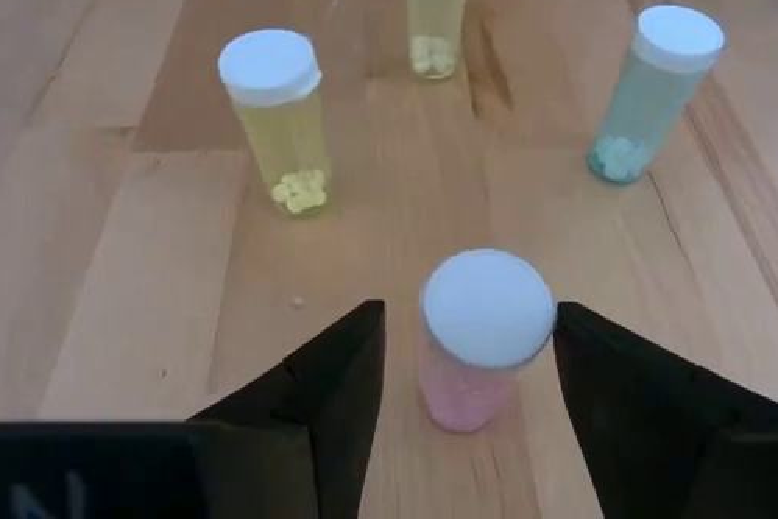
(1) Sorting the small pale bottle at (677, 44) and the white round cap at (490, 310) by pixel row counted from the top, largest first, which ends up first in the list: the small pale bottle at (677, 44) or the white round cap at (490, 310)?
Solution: the white round cap
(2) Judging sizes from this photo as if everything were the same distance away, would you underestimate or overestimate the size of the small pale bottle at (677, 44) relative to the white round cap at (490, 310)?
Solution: underestimate
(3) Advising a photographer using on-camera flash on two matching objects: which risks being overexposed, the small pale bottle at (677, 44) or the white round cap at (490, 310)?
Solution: the white round cap
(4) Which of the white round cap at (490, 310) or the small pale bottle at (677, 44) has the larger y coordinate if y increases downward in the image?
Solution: the white round cap
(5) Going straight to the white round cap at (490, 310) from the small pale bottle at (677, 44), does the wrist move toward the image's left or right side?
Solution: left
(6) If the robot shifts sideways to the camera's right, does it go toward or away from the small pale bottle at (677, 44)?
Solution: toward
